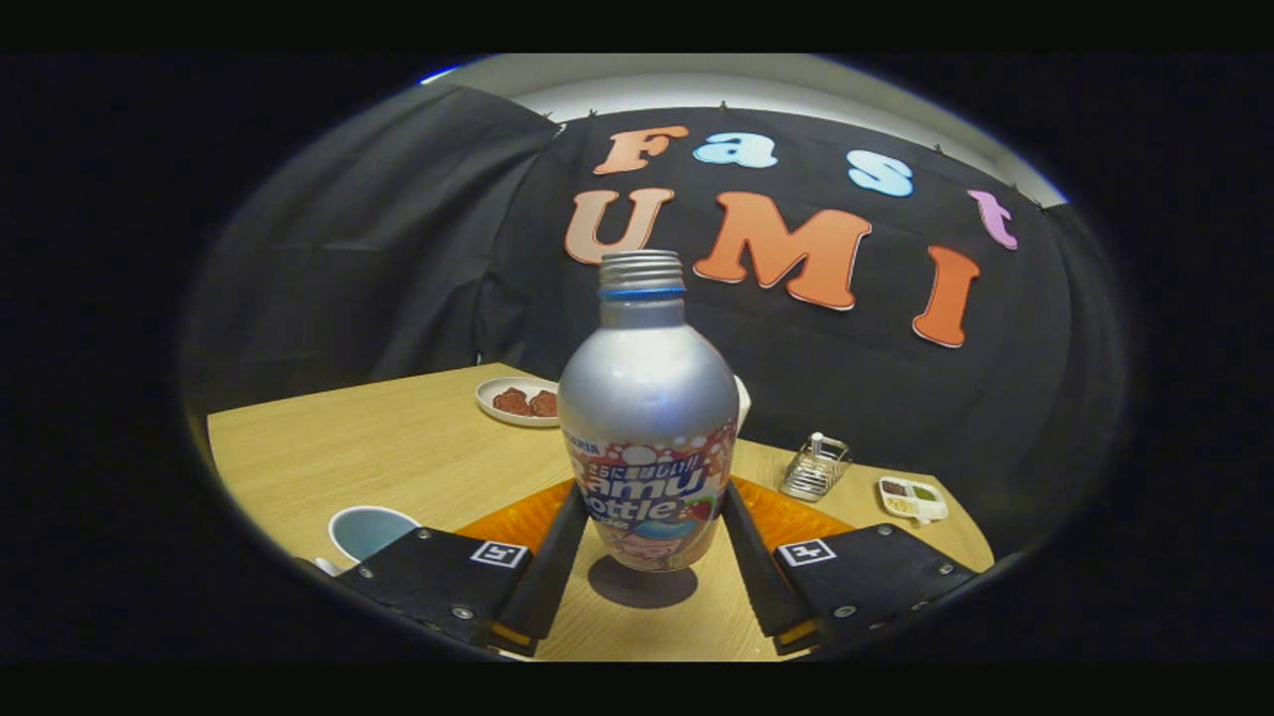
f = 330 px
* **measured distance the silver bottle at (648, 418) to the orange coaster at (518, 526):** 6.8 cm
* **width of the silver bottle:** 6.0 cm
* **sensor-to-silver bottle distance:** 9.2 cm
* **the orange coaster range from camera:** 9.8 cm
